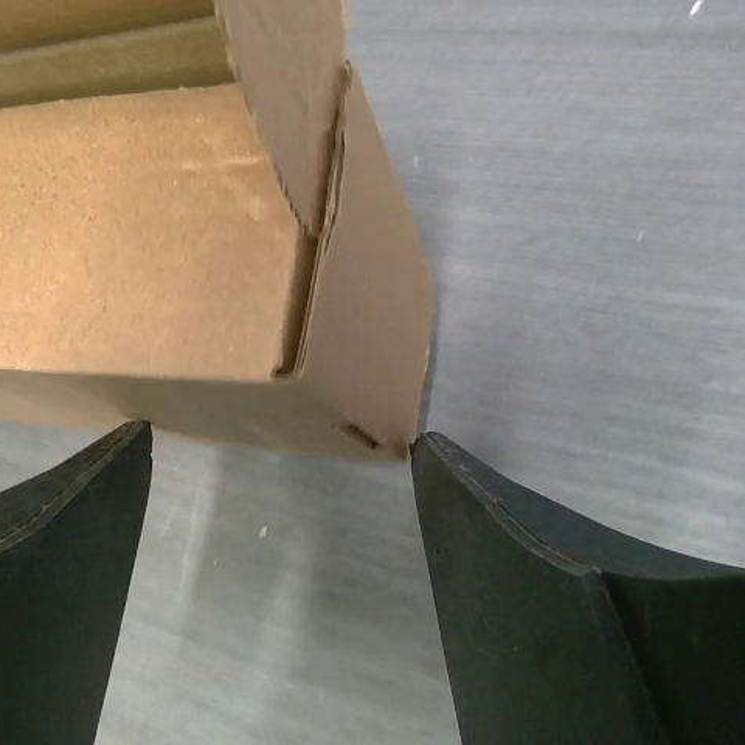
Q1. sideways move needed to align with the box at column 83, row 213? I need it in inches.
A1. 1.3 in left

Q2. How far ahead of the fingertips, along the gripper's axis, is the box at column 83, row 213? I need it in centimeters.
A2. 0.6 cm

